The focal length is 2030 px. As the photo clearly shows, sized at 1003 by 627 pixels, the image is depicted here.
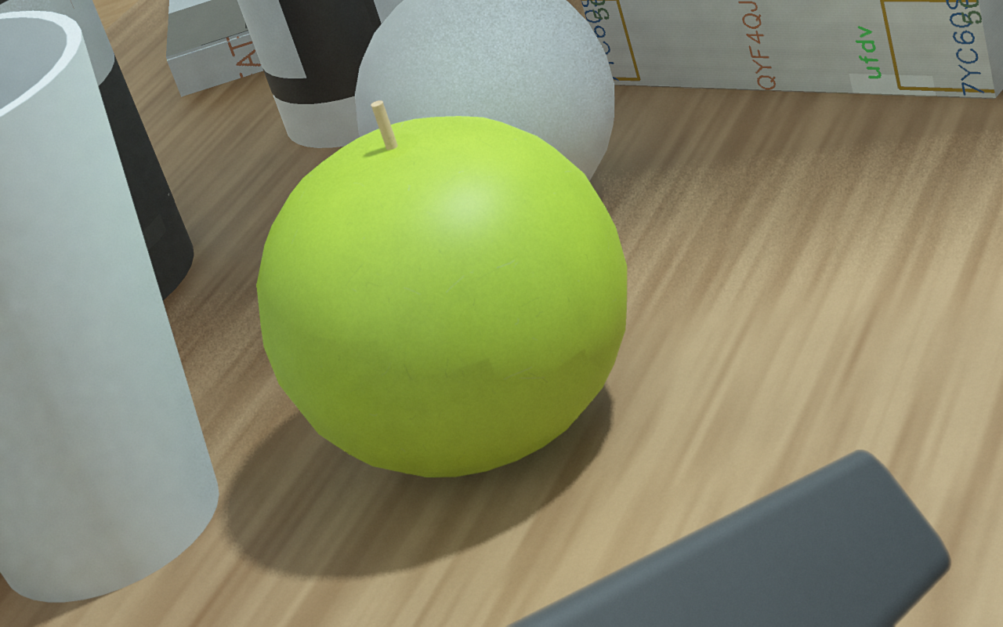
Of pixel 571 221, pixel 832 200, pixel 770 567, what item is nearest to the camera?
pixel 770 567

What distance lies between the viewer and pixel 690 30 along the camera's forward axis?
0.562 metres

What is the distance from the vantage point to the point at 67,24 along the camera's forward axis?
41.9 centimetres

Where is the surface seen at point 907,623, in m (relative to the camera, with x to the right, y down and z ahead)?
(0.072, 0.055, 0.362)

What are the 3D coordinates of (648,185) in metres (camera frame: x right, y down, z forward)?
(0.039, -0.034, 0.532)

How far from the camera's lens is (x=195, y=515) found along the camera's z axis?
44.8 centimetres

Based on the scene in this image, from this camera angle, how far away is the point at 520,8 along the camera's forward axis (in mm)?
498

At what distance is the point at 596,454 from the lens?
43.4cm

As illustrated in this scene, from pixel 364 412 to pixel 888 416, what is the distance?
10.7 cm

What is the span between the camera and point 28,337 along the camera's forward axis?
0.404 meters

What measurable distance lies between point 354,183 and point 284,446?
0.086m

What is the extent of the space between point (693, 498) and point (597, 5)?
208 mm

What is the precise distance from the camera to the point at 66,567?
1.431 ft

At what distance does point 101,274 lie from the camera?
412 millimetres

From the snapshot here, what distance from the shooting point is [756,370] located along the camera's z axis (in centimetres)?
44.4

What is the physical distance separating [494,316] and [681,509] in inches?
2.17

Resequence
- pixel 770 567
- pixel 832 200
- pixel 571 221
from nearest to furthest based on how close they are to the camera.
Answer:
pixel 770 567
pixel 571 221
pixel 832 200

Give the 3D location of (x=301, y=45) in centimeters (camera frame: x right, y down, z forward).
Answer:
(-5.8, -7.8, 59.3)

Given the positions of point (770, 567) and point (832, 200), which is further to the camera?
point (832, 200)

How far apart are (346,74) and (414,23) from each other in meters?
0.100

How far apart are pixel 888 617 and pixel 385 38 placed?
0.316 metres

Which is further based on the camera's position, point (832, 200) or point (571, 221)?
point (832, 200)
